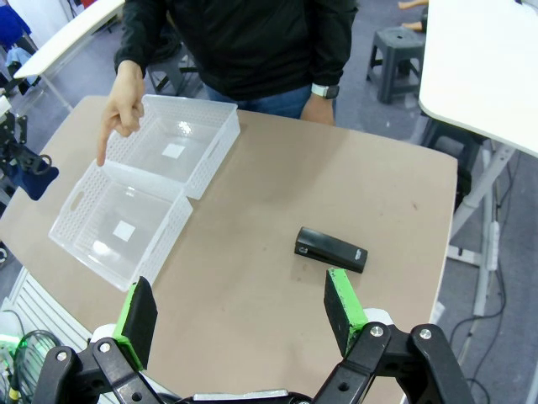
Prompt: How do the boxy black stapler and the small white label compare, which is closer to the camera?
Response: boxy black stapler

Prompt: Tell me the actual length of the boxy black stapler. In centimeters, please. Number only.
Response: 11.3

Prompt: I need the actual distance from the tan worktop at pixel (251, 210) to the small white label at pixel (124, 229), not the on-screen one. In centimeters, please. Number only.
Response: 28.1

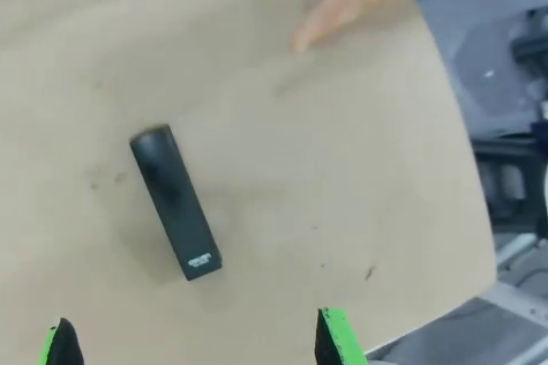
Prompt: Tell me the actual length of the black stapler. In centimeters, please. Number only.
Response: 10.9

